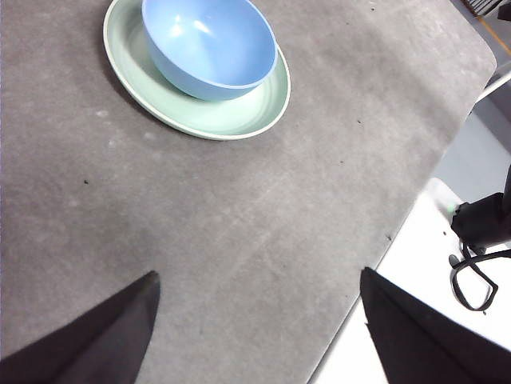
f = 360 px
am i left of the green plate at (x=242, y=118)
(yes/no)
No
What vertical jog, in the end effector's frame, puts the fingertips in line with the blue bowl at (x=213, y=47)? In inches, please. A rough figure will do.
The up/down move of the end effector in its own frame that lines it up with the blue bowl at (x=213, y=47) is 3 in up.
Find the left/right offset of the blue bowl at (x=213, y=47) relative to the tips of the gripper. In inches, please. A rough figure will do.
Roughly 2 in left for the blue bowl at (x=213, y=47).
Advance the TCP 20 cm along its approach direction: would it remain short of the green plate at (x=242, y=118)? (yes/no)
Yes
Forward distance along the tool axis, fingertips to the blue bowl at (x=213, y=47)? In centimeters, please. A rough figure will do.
Close to 34 cm.
